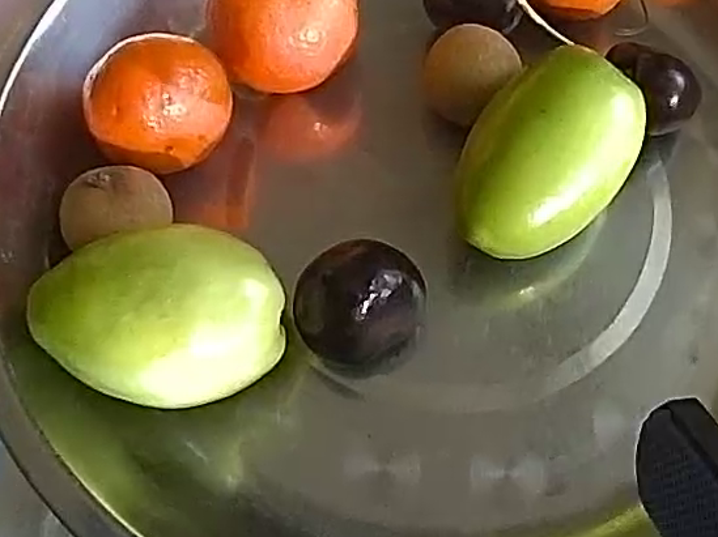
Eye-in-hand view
Operator: To list the green mango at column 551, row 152 ahead of the orange at column 158, row 99 when naming things across the image from one edge to the other, which edge, left or right, do you begin at?
Robot: right
Operator: To bring the orange at column 158, row 99 horizontally closer to the green mango, is moving it leftward in the image the wrong way?
Robot: yes
